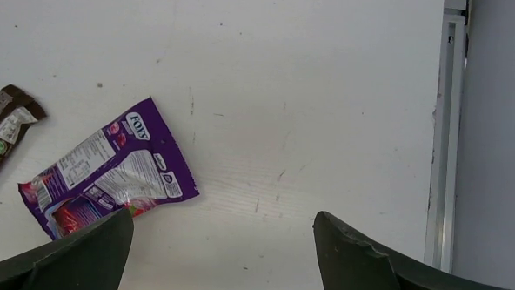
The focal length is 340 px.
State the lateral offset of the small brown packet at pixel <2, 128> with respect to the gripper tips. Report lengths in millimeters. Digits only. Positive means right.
-251
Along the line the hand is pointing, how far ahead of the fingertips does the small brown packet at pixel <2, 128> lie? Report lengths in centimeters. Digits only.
19.3
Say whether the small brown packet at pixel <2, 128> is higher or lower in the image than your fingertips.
higher
